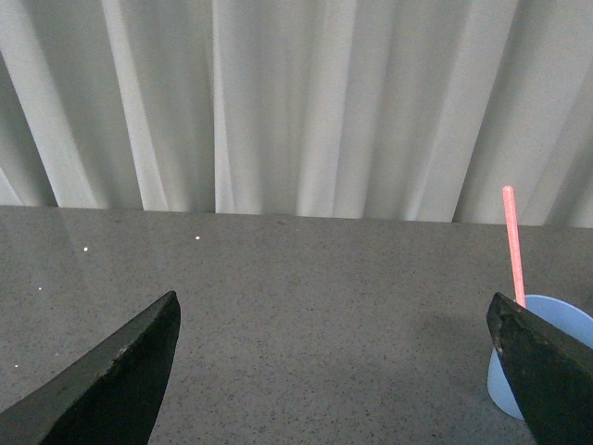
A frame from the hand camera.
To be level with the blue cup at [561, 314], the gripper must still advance 0.180 meters.
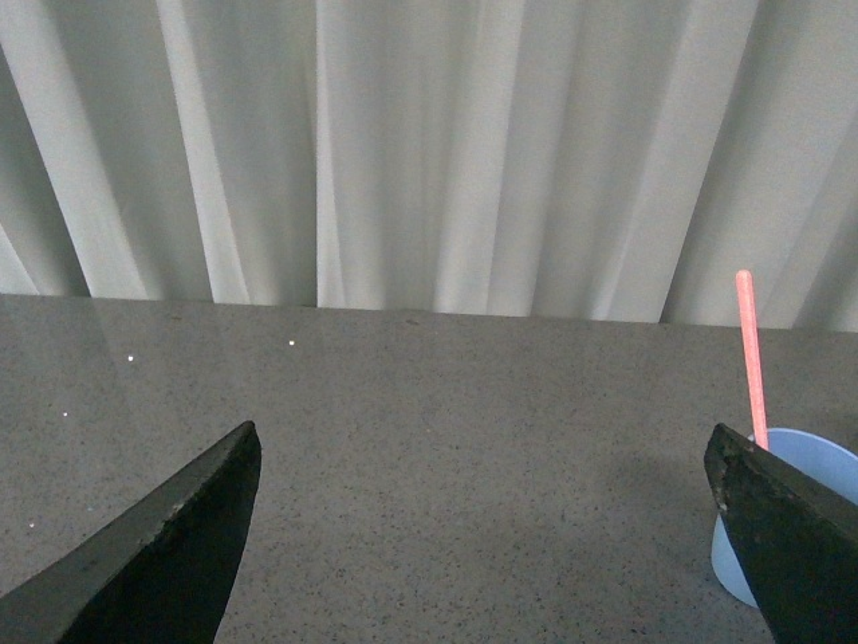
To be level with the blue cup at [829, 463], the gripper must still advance 0.173 meters.
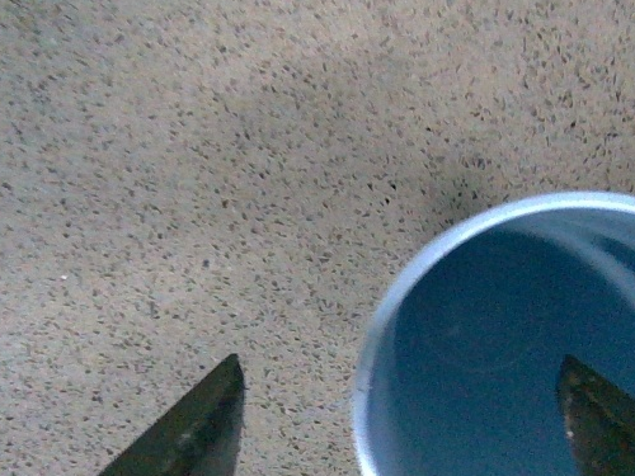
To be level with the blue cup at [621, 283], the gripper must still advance 0.045 meters.
